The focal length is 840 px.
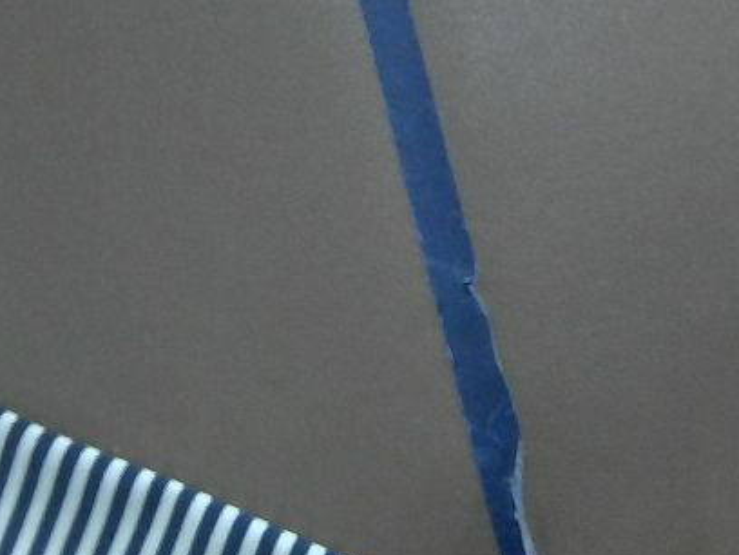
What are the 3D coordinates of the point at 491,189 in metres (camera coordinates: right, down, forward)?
(0.025, -0.018, 0.170)

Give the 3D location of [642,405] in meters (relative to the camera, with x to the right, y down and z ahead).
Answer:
(0.053, 0.025, 0.164)

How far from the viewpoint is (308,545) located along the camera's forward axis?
0.560 ft

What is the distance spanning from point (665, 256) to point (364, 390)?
2.59 inches

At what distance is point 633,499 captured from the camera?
6.43 inches

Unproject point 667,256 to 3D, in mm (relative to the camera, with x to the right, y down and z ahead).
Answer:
(59, -4, 164)

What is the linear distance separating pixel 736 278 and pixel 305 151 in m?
0.091

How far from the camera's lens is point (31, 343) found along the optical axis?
0.182m

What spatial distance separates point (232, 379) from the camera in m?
0.175

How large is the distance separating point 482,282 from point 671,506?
56 millimetres

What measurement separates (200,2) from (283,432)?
3.67 inches

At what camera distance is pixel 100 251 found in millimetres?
180

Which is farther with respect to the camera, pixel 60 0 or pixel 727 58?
pixel 60 0

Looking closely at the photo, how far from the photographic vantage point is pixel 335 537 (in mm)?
171

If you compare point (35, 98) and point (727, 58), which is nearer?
point (727, 58)

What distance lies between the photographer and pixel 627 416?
6.46 inches

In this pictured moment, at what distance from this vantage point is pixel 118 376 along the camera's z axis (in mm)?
179

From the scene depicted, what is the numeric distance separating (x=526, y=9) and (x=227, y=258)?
0.081 m

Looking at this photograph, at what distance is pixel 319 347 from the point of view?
173 mm
